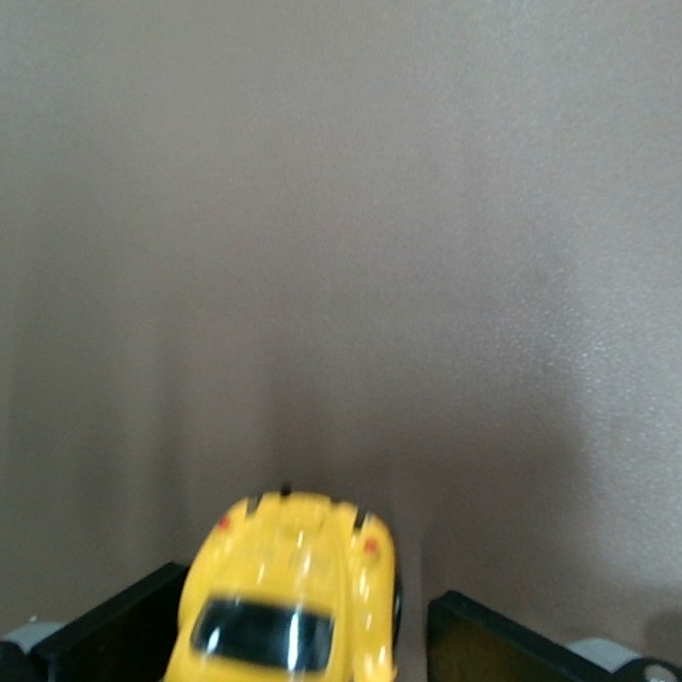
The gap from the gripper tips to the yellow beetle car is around 69 millimeters.
